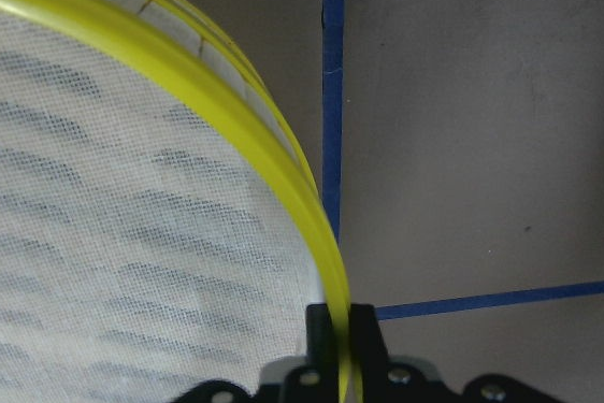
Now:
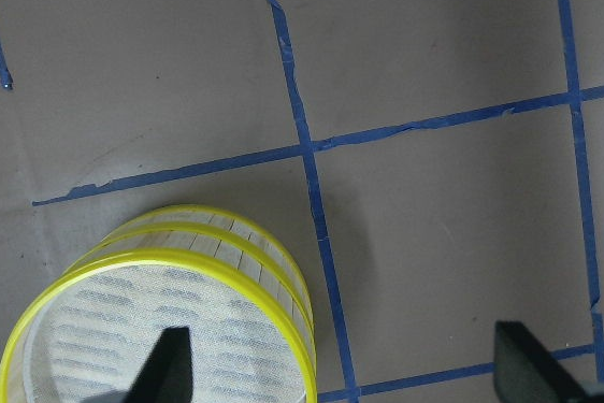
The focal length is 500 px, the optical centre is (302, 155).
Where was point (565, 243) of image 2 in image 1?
out of view
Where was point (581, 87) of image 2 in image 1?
out of view
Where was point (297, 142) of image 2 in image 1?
out of view
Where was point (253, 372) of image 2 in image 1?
[195, 301]
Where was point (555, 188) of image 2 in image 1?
out of view
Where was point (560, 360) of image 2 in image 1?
out of view
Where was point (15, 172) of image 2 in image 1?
out of view
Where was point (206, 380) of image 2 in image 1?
[95, 312]
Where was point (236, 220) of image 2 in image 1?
[180, 3]
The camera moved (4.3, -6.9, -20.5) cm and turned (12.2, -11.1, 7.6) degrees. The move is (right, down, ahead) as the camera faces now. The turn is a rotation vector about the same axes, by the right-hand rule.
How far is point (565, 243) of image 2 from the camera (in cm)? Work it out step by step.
Match in image 1: out of view, so can't triangulate
Depth by eye ≈ 45.3 cm
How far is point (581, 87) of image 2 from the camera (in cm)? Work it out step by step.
Match in image 1: out of view, so can't triangulate
Depth by eye ≈ 43.0 cm
